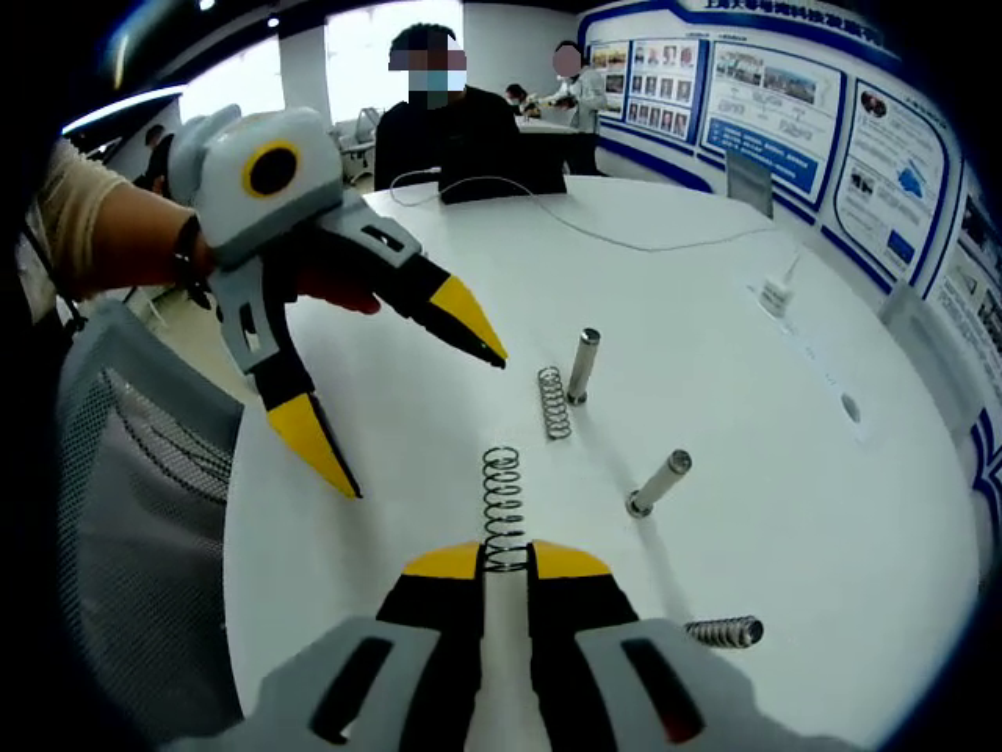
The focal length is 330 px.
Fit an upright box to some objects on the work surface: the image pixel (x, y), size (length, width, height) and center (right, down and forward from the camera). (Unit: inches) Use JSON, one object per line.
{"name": "silver metal pin", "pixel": [639, 503], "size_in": [0.5, 0.4, 2.3], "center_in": [3.1, 2.3, 5.8]}
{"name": "silver metal pin", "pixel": [589, 339], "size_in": [0.5, 0.4, 2.3], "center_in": [2.0, -0.1, 7.9]}

